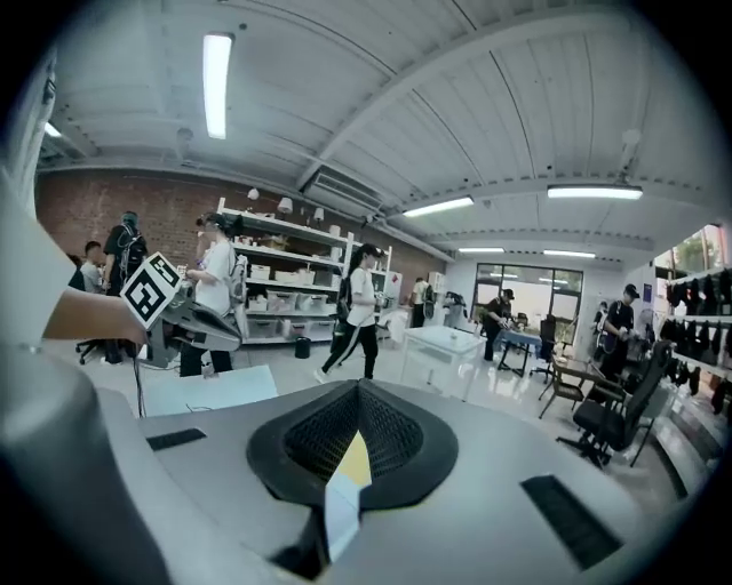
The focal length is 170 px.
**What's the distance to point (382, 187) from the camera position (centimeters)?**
266.4

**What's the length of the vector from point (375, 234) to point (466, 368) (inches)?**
123.7

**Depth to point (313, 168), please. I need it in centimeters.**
200.4

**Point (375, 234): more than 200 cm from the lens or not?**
yep

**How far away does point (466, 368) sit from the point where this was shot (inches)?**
98.0

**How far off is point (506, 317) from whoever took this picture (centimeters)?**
258.4

